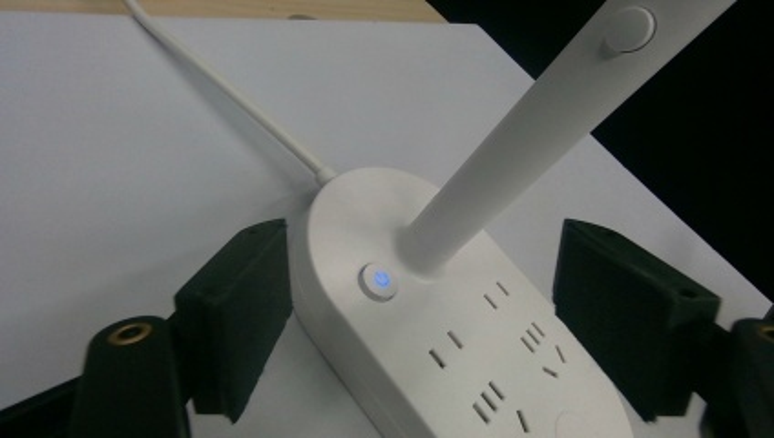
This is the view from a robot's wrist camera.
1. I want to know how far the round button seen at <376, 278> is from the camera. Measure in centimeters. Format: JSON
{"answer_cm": 15.4}
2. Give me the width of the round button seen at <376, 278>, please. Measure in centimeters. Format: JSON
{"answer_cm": 1.5}
